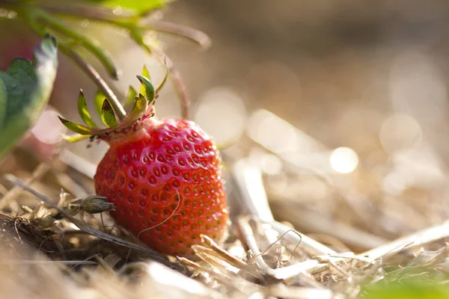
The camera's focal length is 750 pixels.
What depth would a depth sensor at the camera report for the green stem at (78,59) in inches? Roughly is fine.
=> 7 inches
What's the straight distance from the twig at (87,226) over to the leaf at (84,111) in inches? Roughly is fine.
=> 1 inch
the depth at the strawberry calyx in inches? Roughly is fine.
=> 7 inches
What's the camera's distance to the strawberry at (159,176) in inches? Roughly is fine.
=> 7 inches
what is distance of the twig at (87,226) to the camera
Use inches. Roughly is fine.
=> 7 inches
